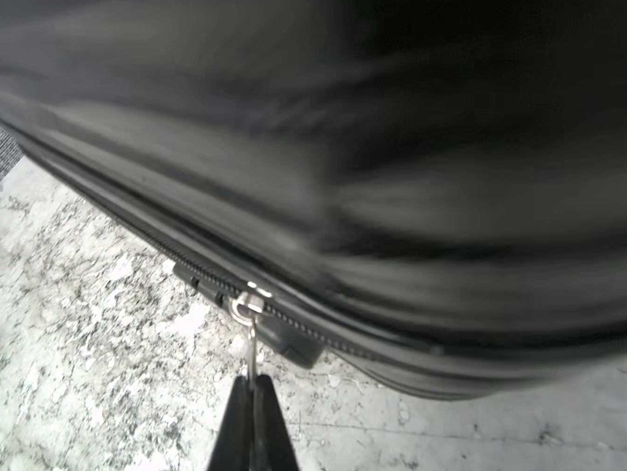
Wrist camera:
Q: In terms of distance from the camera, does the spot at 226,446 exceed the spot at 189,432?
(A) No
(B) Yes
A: (A) No
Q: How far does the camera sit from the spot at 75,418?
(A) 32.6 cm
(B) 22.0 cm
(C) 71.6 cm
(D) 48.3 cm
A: (B) 22.0 cm
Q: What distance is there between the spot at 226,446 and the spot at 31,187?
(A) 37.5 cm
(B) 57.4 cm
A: (B) 57.4 cm
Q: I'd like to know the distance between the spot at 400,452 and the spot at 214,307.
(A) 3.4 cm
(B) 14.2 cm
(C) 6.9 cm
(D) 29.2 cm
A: (B) 14.2 cm
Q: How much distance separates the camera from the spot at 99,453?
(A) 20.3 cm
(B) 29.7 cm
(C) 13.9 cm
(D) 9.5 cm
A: (A) 20.3 cm
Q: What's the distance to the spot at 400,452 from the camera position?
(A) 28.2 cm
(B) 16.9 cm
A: (B) 16.9 cm
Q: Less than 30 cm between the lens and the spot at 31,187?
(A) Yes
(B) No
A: (B) No
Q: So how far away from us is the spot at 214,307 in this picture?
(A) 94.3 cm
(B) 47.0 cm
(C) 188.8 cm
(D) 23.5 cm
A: (D) 23.5 cm
